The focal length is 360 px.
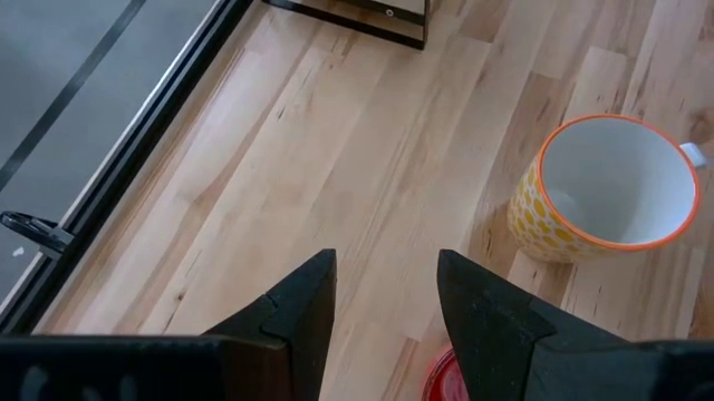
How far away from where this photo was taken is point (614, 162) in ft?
0.795

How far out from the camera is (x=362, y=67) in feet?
1.232

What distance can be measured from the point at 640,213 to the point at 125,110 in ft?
5.560

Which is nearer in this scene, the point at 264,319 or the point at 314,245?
the point at 264,319

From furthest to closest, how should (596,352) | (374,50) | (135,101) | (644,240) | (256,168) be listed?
(135,101), (374,50), (256,168), (644,240), (596,352)

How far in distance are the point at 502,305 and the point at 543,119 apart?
1.045 feet

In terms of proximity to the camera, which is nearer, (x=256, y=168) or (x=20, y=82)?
(x=256, y=168)

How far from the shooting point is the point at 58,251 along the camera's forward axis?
32.5cm

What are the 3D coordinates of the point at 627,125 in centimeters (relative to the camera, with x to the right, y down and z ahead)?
(16.4, -4.8, 21.8)

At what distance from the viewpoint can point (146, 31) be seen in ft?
5.121

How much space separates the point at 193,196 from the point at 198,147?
53 millimetres

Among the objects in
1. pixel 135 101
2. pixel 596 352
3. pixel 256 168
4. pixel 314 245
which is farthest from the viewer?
pixel 135 101

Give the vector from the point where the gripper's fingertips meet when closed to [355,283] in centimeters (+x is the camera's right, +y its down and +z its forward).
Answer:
(-1.4, 4.9, 19.8)

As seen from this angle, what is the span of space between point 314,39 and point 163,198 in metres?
0.229

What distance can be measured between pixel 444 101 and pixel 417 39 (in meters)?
0.072

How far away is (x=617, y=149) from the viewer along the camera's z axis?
234 millimetres

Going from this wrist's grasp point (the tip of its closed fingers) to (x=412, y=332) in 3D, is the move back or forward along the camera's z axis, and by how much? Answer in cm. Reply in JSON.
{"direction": "forward", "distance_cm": 18.1}

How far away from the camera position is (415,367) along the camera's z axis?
283 millimetres

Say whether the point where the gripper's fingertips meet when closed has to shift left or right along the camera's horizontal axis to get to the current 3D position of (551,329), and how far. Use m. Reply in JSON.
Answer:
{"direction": "right", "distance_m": 0.023}

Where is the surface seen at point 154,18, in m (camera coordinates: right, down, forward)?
(-0.906, -0.821, 1.580)

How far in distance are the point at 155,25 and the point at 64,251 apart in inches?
63.65

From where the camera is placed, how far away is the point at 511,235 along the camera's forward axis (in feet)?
1.004

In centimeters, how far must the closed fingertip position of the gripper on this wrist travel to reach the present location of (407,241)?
20.8

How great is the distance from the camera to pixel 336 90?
0.370m

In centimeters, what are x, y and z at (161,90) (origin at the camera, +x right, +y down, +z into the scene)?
(-20.9, -12.0, 37.8)

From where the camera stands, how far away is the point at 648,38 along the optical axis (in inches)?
13.81

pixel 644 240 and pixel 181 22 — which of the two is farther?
pixel 181 22
